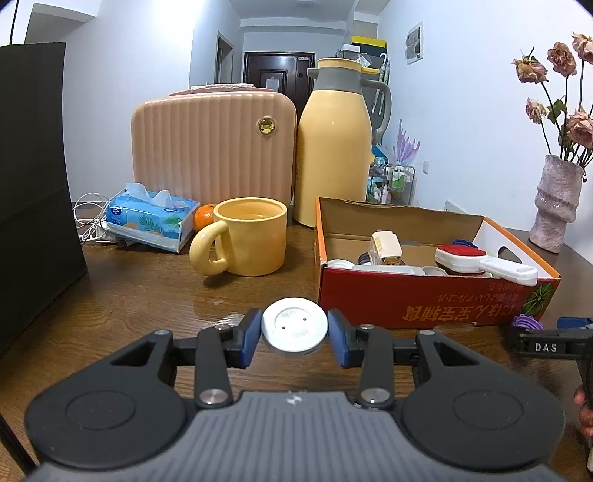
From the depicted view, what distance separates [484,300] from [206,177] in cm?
45.2

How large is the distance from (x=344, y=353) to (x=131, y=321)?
0.249m

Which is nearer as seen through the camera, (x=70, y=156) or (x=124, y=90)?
(x=124, y=90)

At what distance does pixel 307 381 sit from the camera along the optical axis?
0.684ft

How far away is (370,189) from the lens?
230.9 centimetres

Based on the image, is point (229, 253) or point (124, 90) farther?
point (124, 90)

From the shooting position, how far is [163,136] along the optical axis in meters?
0.416

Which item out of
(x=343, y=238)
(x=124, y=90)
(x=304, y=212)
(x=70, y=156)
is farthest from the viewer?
(x=70, y=156)

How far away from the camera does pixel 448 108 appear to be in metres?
1.370

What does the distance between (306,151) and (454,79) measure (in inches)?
58.34

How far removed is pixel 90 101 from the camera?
6.968ft

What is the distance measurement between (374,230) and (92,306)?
0.435m

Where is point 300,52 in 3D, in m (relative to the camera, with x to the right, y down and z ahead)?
(0.085, -3.205, 3.748)

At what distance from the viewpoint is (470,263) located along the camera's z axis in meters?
0.291

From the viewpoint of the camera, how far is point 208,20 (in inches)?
85.08

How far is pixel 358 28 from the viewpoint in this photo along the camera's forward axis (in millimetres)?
2739

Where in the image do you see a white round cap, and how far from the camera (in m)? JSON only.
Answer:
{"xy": [295, 330], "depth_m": 0.137}

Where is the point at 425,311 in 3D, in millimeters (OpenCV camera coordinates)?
(131, 65, 253)
